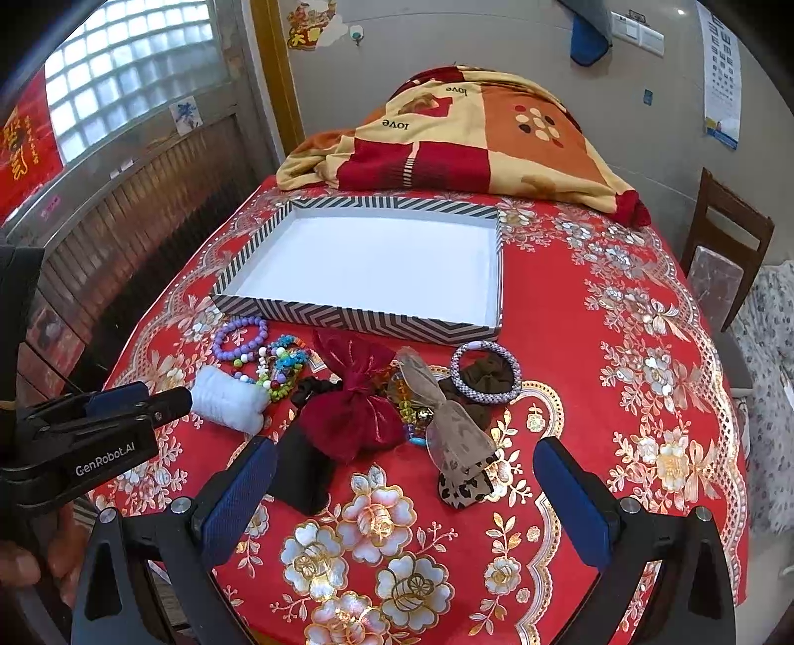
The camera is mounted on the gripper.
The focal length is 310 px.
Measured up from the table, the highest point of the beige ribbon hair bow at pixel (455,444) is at 4.3 cm.
